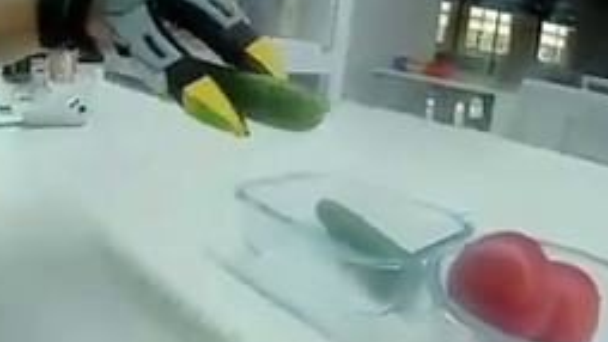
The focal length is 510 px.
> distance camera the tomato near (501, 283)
27.1 centimetres
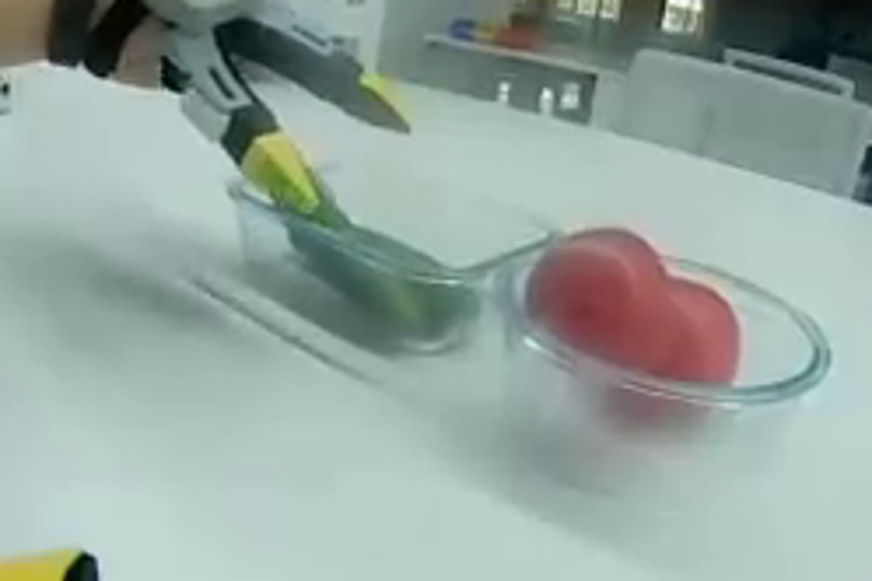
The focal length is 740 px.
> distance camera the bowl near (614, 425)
32.9 centimetres
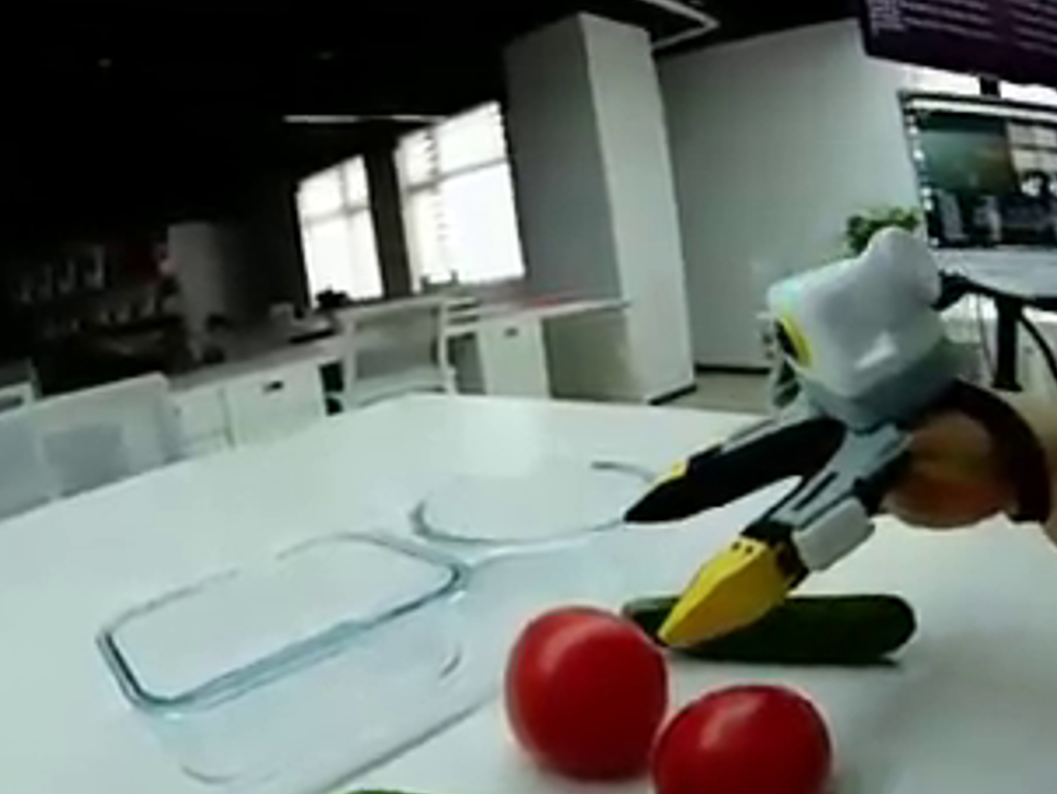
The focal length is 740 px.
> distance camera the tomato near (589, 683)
28.9 centimetres
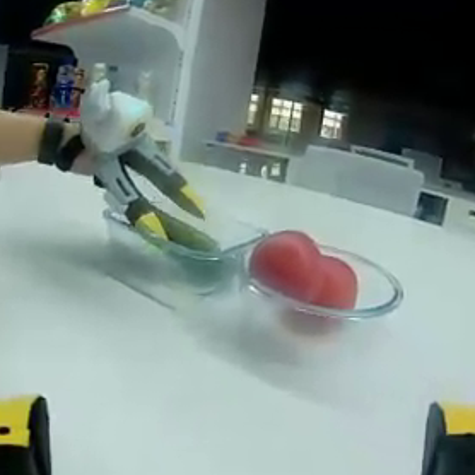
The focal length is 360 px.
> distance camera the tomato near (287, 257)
29.5 centimetres
